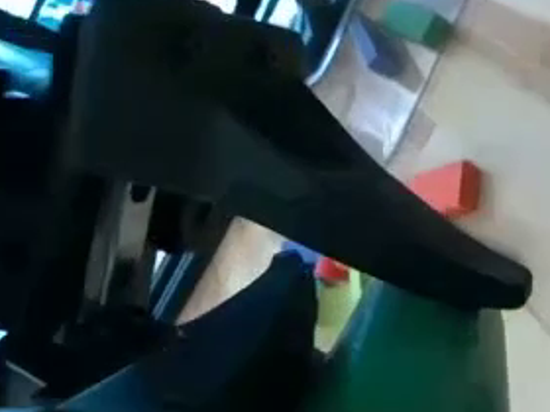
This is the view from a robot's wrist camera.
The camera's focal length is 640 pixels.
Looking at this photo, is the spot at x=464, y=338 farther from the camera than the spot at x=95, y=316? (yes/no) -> no
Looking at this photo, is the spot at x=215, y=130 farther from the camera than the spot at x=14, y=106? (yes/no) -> no
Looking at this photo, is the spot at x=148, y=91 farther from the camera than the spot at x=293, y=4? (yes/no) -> no
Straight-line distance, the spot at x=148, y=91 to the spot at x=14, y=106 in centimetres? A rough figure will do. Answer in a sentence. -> The real-world distance between the spot at x=148, y=91 and the spot at x=14, y=106 is approximately 3 centimetres.
